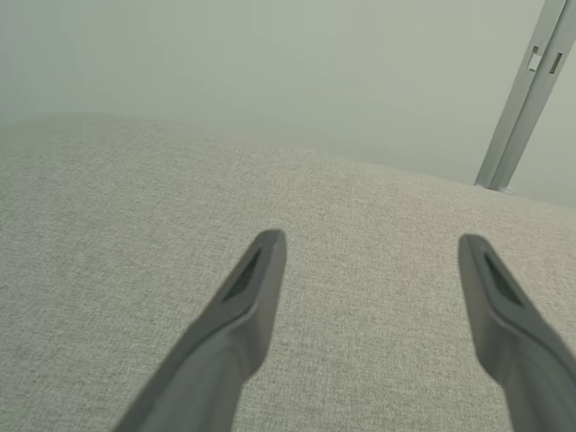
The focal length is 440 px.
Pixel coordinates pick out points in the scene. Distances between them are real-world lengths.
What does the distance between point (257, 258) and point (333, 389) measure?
14.8cm

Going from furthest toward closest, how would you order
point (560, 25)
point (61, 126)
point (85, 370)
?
point (560, 25) > point (61, 126) > point (85, 370)

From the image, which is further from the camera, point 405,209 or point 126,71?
point 126,71

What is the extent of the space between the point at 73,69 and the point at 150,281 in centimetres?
58.6

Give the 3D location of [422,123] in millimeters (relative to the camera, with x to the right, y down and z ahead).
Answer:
(227, -157, 716)

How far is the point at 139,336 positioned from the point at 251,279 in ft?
0.548

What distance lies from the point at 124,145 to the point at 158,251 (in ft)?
0.535

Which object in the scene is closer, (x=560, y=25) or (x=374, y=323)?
(x=374, y=323)

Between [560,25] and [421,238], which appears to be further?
[560,25]

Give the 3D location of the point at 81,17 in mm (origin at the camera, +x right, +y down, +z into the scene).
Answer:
(-298, -290, 688)

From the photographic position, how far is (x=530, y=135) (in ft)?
2.314

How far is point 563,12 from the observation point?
0.598m

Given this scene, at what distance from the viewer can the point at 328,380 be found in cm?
22.6

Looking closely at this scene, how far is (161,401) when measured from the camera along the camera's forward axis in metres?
0.070

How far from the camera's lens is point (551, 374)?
0.067 metres

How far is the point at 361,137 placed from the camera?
0.738 metres

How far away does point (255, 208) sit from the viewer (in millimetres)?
351

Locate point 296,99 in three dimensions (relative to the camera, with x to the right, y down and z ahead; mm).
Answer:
(17, -189, 719)

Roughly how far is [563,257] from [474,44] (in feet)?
1.398

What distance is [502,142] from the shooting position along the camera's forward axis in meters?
0.714

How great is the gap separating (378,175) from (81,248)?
0.885 feet

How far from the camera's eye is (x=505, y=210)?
405 millimetres

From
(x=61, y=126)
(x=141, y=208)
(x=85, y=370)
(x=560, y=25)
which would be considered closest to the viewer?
(x=85, y=370)
